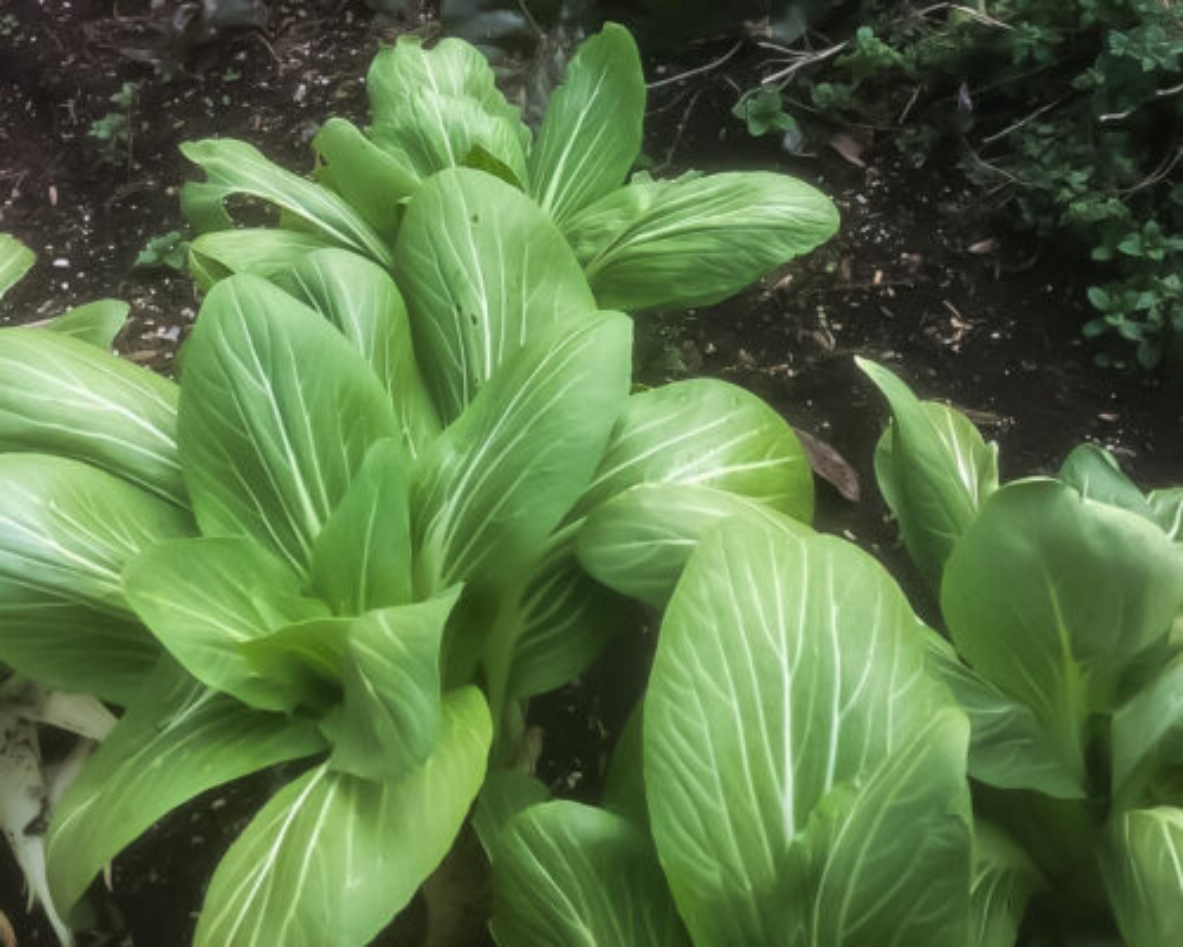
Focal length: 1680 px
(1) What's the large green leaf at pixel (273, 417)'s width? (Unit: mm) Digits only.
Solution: 96
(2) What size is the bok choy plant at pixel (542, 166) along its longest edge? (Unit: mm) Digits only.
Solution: 358
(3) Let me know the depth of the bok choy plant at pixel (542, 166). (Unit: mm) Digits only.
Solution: 968
